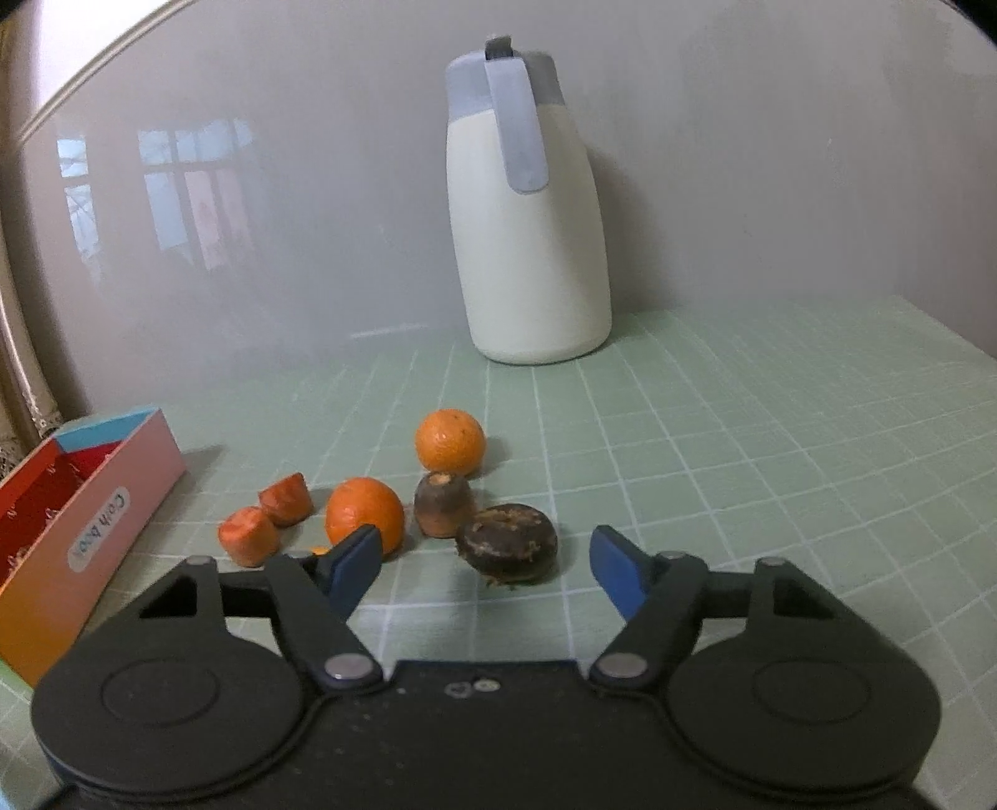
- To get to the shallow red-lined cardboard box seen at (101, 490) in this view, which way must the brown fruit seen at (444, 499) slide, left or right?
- left
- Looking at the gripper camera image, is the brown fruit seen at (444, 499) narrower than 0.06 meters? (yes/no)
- yes
